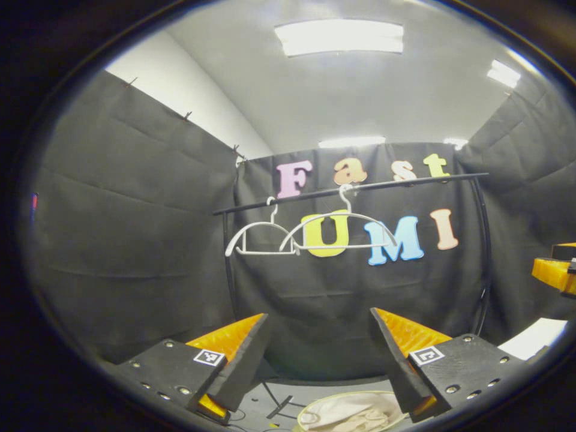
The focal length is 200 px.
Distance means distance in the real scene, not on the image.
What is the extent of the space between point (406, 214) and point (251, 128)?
8.879 ft

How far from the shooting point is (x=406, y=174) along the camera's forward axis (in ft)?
3.701

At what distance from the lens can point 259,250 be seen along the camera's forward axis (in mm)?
1235

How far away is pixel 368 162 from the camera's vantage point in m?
1.293

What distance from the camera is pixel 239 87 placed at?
2.113 m

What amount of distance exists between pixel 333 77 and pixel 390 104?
0.876 metres

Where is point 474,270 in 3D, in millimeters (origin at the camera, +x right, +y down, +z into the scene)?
(1048, 363, 658)

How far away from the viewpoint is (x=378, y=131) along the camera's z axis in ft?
8.153

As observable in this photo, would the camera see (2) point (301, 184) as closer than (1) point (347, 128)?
Yes

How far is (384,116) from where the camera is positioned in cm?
216.3

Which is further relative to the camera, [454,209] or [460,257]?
[454,209]

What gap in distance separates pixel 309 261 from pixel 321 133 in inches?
101.84

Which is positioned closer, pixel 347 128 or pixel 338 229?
pixel 338 229

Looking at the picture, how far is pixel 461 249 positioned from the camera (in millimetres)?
757

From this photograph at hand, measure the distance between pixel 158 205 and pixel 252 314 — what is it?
88.7 cm

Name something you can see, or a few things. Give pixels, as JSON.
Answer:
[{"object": "laundry hamper", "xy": [347, 397]}]

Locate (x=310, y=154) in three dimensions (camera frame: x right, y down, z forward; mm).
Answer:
(175, -583, 1517)

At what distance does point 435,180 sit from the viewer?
44.8 cm
